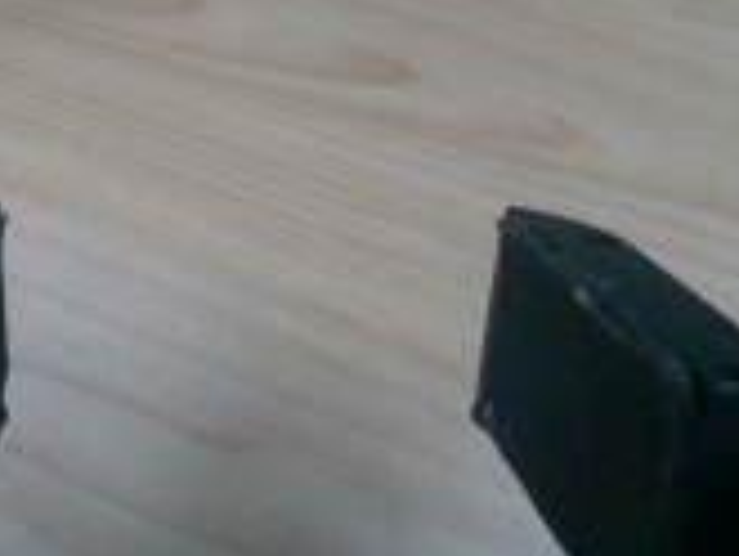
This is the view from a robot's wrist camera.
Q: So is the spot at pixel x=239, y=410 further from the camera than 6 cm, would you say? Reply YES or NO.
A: YES
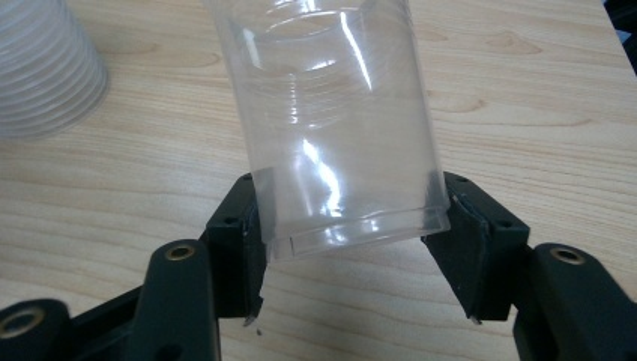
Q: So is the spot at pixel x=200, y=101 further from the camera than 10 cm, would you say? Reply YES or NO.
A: YES
